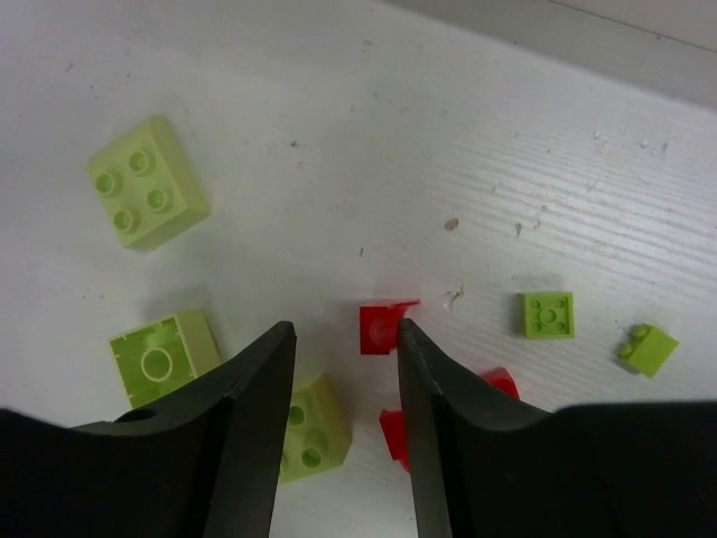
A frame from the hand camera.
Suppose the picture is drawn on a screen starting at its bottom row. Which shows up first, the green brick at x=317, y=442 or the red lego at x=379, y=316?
the green brick
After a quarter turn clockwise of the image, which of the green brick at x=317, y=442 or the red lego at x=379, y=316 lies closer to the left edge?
the green brick
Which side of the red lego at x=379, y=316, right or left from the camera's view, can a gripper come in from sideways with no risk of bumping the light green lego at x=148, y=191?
right
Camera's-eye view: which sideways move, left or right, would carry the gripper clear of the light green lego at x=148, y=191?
right
